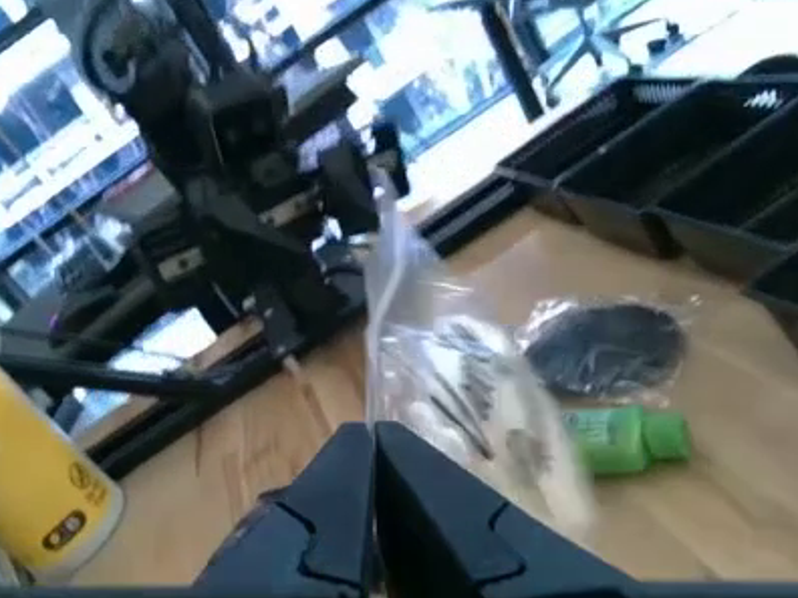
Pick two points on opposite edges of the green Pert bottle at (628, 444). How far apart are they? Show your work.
Actual size ≈ 3.3 cm
Opposite edges: (625, 408), (631, 472)
Apparent size = √((631 - 625)² + (472 - 408)²) = 64 px
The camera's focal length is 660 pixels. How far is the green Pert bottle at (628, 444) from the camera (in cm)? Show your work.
Depth = focal length · actual size / apparent size = 660 · 3.3 / 64 = 34.0 cm
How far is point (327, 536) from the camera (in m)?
0.07
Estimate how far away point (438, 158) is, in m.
3.55
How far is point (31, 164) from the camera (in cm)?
317.1
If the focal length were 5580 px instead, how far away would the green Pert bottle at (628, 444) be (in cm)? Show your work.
Depth = focal length · actual size / apparent size = 5580 · 3.3 / 64 = 287.7 cm
